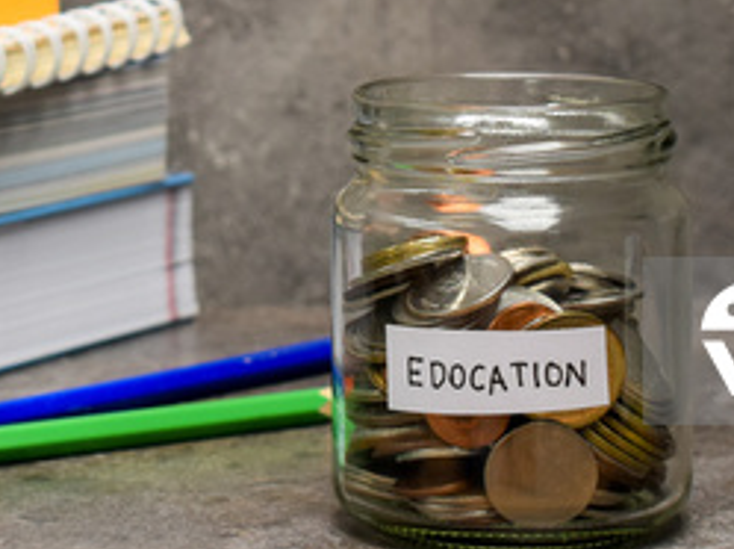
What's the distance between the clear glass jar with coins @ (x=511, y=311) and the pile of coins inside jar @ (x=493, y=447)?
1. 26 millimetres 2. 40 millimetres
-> 1
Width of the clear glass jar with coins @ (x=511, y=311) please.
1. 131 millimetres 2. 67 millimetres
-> 2
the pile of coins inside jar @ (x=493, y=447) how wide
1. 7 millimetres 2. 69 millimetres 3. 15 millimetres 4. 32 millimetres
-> 2
